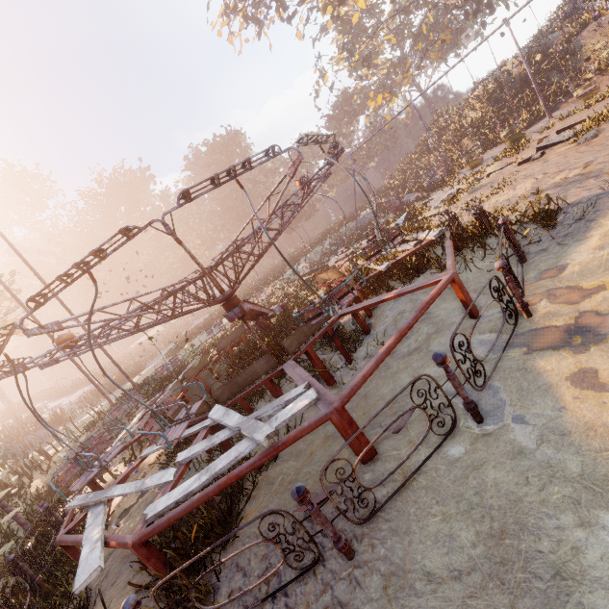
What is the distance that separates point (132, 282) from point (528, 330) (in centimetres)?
6163

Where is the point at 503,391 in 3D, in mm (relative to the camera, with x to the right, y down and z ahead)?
(2385, 1038, 3693)

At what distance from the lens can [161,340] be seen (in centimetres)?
4945

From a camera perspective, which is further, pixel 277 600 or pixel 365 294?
pixel 365 294

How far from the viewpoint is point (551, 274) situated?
510 centimetres

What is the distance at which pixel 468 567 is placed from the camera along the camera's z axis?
7.99ft

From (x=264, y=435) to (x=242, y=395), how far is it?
258 centimetres

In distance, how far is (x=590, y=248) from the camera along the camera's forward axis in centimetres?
503

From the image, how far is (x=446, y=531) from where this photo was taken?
2745 mm

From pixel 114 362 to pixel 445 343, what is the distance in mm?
16461

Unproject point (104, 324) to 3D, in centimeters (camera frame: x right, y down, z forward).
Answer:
(-465, 47, 715)

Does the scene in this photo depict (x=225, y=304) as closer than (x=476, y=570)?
No

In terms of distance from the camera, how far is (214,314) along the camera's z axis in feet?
129

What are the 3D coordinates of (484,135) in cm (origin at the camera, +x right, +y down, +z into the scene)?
(1436, -1353, 2464)

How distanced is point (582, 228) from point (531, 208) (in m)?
2.14

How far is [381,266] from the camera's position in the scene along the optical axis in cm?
836

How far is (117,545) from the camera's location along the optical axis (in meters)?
4.20

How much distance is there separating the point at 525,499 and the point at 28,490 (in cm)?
1728

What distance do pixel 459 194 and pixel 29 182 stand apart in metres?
72.1

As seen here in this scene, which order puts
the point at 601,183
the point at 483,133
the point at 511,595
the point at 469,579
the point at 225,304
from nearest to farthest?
the point at 511,595 < the point at 469,579 < the point at 601,183 < the point at 225,304 < the point at 483,133

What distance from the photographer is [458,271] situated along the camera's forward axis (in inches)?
279

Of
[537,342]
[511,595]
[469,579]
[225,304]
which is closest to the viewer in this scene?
[511,595]

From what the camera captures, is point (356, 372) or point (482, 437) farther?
point (356, 372)
